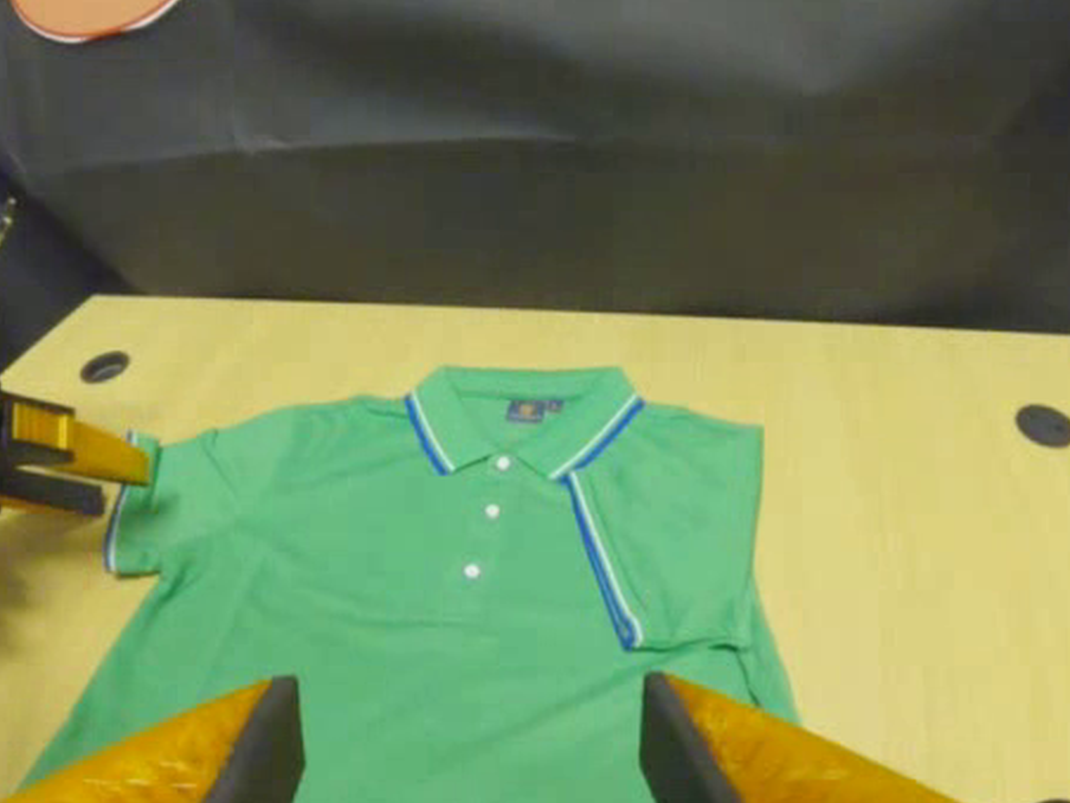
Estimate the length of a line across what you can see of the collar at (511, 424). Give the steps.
Physical span ≈ 16.0 cm
Opposite edges: (413, 424), (626, 424)
Span in the image = 626 - 413 = 213 px
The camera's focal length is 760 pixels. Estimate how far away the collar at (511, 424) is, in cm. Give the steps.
Distance = focal length × physical span / span in the image = 760 × 16.0 / 213 = 57.1 cm
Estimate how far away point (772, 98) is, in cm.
52.2
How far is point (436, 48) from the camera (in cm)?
57.1
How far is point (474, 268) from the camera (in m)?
0.70
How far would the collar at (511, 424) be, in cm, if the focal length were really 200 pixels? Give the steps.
Distance = focal length × physical span / span in the image = 200 × 16.0 / 213 = 15.0 cm
